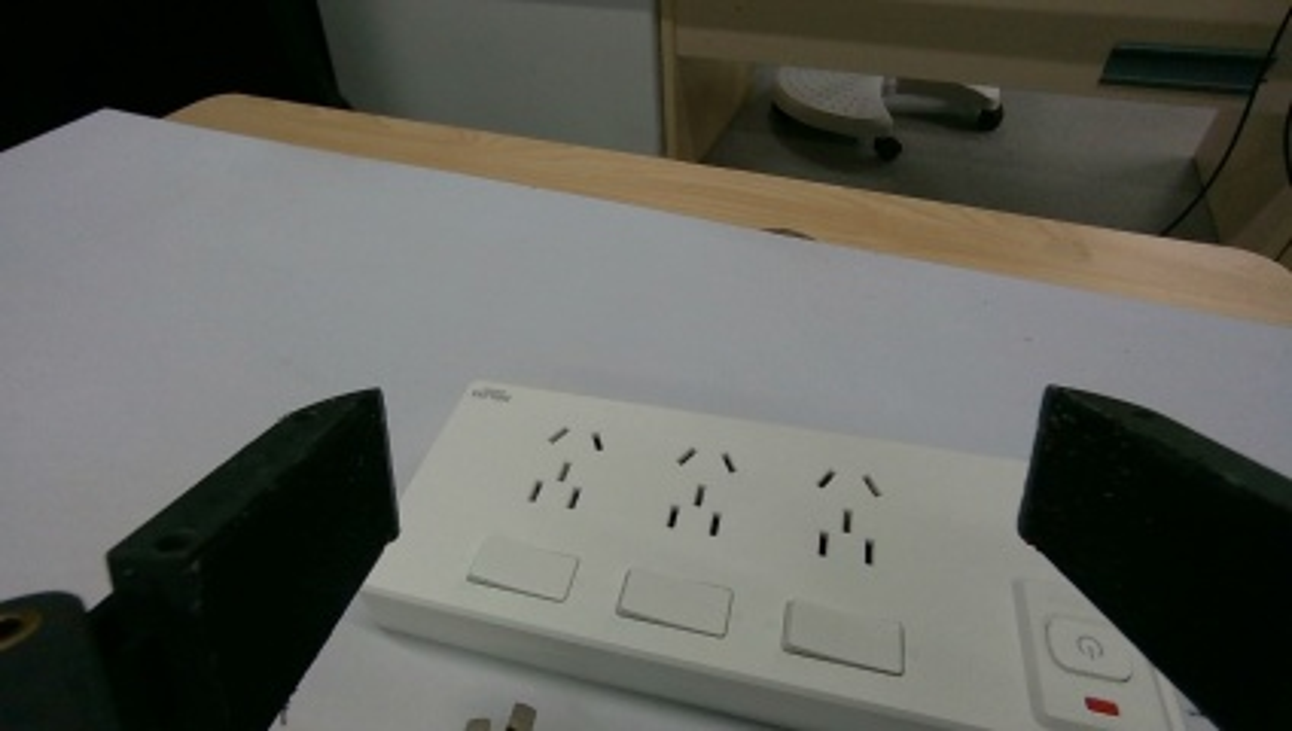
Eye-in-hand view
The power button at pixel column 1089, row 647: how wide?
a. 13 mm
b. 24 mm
a
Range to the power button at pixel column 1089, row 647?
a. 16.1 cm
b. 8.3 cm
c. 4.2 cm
a
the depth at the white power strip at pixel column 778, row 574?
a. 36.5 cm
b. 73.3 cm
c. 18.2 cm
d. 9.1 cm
c
